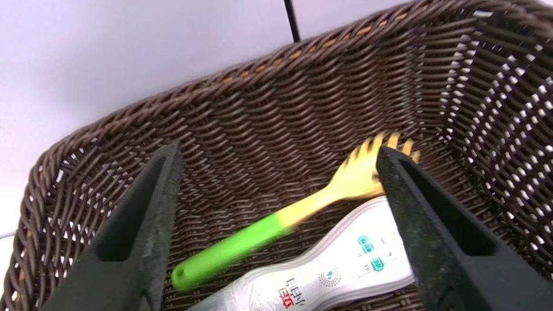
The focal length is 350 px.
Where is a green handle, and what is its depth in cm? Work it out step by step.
Location: (203, 266)
Opposite edges: (172, 283), (282, 224)
Size in the image = √((282 - 172)² + (283 - 224)²) = 125 px
Physical size ≈ 8.7 cm
Distance = focal length × physical size / size in the image = 350 × 8.7 / 125 = 24.4 cm
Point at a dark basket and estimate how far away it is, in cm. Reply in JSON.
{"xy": [461, 69], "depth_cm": 20.6}
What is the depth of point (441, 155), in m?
0.239
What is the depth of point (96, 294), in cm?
6.8
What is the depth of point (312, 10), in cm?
18.9
